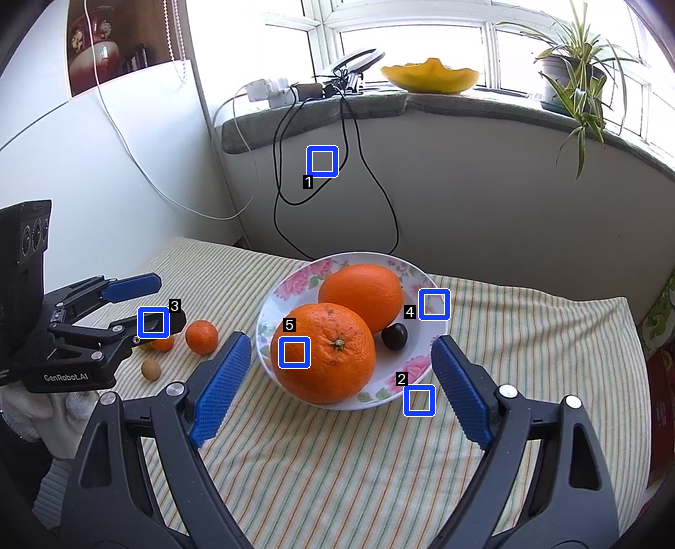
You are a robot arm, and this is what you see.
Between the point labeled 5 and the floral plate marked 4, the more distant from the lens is the floral plate marked 4.
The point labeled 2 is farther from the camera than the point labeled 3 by 6.3 cm.
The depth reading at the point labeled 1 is 45.5 cm.
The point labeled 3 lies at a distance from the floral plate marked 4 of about 22.7 cm.
